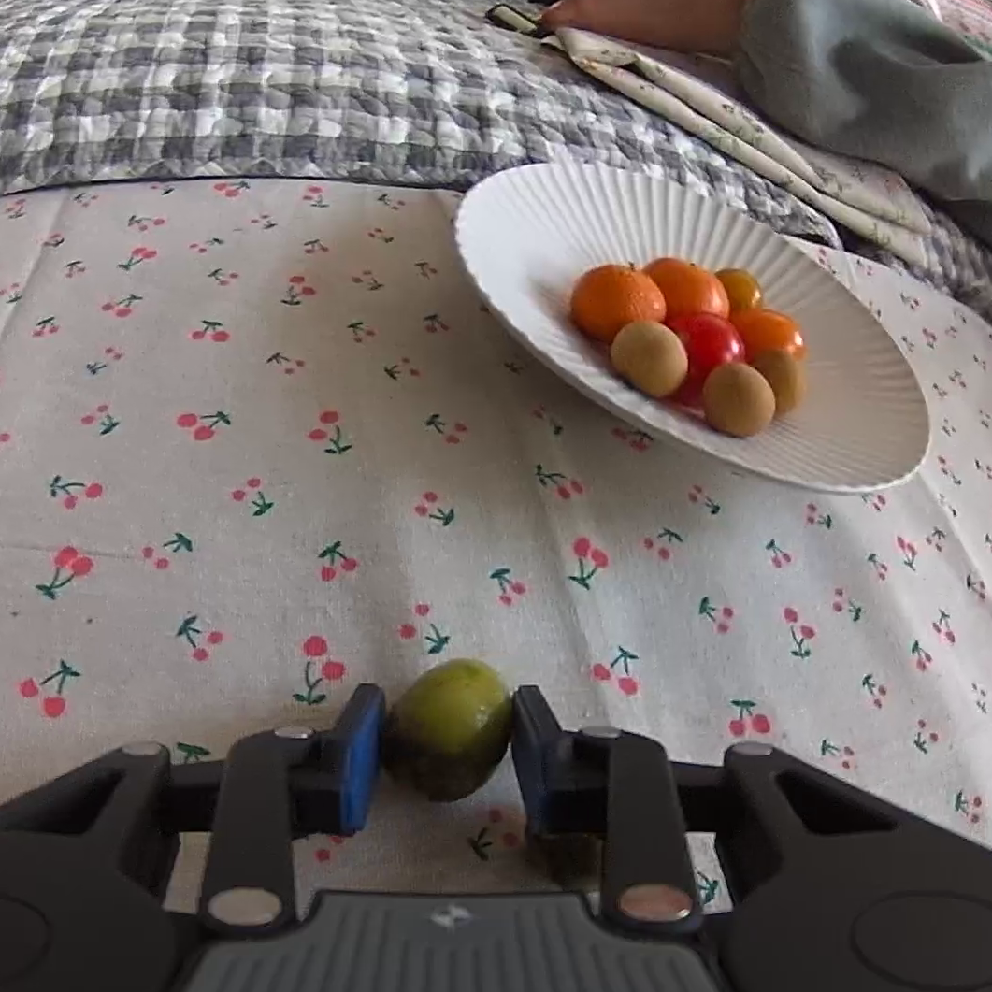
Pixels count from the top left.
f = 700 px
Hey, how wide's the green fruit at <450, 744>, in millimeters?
Roughly 31 mm
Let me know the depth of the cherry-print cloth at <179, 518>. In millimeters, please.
Roughly 191 mm
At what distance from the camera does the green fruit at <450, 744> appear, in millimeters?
Roughly 138 mm
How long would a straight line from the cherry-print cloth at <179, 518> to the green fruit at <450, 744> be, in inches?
Roughly 4 in
